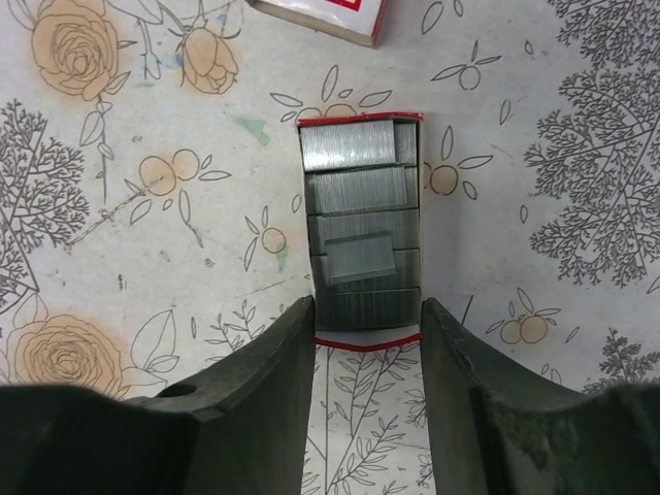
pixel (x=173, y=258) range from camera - 154 mm
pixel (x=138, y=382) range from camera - 165 mm
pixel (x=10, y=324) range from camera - 164 mm
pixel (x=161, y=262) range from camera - 155 mm
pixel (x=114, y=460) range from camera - 39 mm
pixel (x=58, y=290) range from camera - 160 mm
